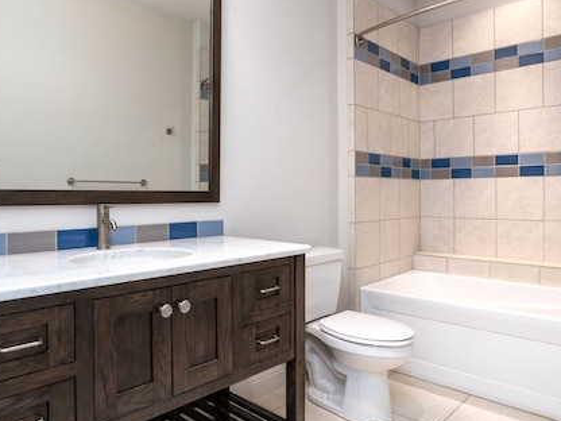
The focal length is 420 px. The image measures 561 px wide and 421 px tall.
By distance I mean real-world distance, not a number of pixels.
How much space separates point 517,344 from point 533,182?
1216 mm

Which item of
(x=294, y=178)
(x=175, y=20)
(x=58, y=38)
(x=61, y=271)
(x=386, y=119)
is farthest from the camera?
(x=386, y=119)

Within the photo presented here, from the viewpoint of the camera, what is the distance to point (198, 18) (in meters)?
1.90

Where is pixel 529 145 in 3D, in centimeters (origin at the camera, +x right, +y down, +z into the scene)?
(168, -44, 283)

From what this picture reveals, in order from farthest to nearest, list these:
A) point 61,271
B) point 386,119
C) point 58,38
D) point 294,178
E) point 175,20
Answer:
point 386,119 > point 294,178 > point 175,20 > point 58,38 > point 61,271

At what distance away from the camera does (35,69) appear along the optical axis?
57.3 inches

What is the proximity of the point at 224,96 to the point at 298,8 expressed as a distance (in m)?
0.81

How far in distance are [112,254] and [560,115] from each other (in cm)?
279

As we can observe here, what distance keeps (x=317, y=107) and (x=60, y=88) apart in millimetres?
1455

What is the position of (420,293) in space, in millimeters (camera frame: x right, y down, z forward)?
(925, 545, 2810)

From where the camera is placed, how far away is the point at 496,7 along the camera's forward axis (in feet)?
9.56

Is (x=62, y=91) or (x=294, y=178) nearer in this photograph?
(x=62, y=91)

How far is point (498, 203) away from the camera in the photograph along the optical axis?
117 inches

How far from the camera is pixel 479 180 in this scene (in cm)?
306

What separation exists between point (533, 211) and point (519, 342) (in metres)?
1.08

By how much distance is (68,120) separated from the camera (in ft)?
5.06

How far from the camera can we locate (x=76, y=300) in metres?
1.04

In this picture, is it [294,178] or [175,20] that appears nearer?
[175,20]

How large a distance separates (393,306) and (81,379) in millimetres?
1906

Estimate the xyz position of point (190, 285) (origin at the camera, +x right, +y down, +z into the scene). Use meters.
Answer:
(-0.27, 0.22, 1.28)

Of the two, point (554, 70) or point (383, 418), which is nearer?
point (383, 418)

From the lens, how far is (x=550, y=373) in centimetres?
204

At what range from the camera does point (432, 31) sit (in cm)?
323
